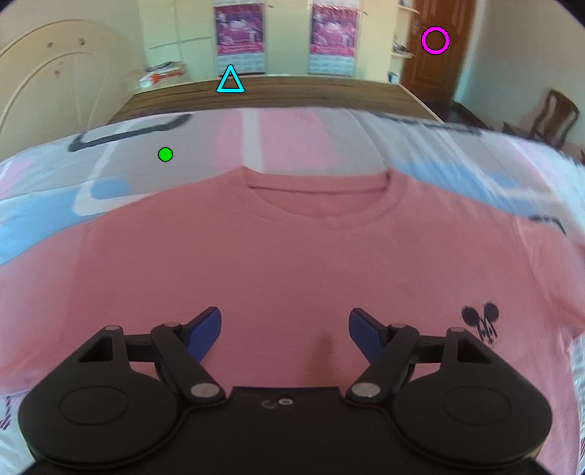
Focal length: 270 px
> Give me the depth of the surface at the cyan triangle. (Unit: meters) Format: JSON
{"value_m": 1.57}
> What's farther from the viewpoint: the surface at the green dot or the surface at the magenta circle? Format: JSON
{"value": "surface at the magenta circle"}
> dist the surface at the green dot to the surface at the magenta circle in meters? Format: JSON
{"value_m": 3.20}
